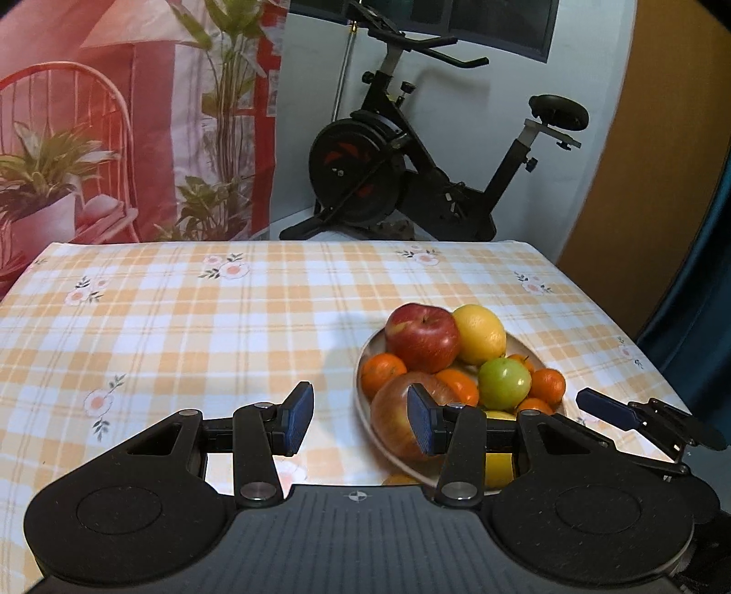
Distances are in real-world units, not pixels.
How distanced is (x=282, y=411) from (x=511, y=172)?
3.743 feet

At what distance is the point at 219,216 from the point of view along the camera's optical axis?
839mm

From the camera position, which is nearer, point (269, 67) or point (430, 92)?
point (269, 67)

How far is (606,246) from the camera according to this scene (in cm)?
66.8

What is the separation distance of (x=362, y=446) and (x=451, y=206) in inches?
40.51

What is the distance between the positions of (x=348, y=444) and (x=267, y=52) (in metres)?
0.95

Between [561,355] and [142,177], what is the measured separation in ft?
2.62

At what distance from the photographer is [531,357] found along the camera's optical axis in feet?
1.03

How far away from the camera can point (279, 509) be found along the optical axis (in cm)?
5.6

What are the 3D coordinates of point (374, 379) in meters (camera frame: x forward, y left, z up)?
(0.260, -0.013, -0.053)

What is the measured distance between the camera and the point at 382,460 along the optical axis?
24.0 cm

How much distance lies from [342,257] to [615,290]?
0.72 m

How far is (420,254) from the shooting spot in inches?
19.56

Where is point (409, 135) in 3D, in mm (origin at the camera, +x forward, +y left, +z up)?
(1138, -189, 648)

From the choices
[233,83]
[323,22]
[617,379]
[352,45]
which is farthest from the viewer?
[352,45]

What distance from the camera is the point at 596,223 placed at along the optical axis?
663mm

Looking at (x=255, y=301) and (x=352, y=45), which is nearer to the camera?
(x=255, y=301)

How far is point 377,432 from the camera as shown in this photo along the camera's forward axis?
22.1 centimetres

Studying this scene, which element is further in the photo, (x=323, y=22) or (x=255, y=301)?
(x=323, y=22)

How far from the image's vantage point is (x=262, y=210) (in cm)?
102.5

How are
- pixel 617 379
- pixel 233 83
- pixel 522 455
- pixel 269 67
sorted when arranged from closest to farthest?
pixel 522 455, pixel 617 379, pixel 233 83, pixel 269 67

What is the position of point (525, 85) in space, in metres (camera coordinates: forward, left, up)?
(0.996, -0.649, 0.873)

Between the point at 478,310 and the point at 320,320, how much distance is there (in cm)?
15.8
